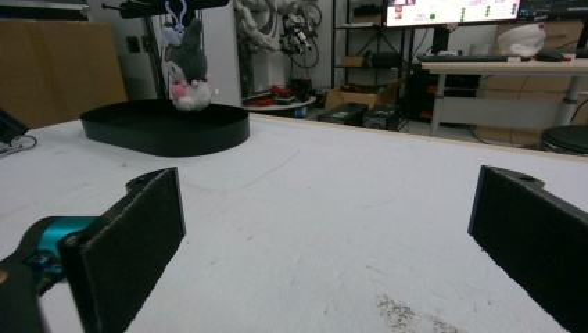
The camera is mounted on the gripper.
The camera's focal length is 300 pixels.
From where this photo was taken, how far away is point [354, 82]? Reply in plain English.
The estimated depth of point [354, 82] from the camera is 128 inches.
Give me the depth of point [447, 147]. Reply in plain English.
Relative to the camera, point [447, 147] sits at a depth of 14 inches.
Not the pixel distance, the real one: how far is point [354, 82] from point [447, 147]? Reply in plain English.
The straight-line distance between point [354, 82] and point [447, 147] is 120 inches.
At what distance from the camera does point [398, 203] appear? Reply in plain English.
The distance from the camera to point [398, 203] is 10 inches.
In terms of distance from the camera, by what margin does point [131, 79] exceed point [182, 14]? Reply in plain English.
The depth gap between point [182, 14] and the farther point [131, 79] is 67 inches.
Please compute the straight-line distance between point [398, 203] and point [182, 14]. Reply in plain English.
Point [398, 203] and point [182, 14] are 15 inches apart.
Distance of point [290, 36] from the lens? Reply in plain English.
Point [290, 36] has a depth from the camera of 113 inches.
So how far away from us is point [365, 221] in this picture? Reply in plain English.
The camera's distance to point [365, 221] comes out to 9 inches.
